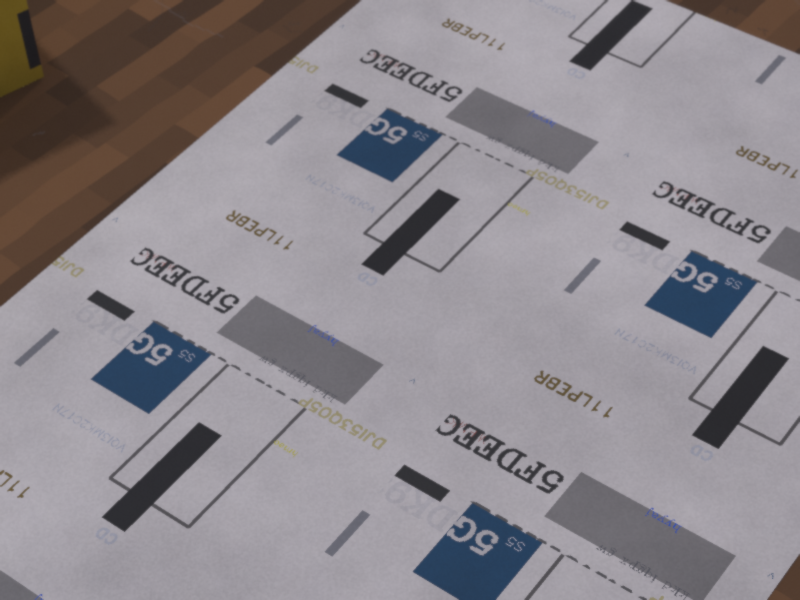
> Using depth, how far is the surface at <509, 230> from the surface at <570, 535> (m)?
0.102
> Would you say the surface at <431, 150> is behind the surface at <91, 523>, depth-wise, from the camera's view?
yes
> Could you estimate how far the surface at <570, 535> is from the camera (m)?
0.431
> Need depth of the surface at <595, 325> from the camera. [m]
0.476
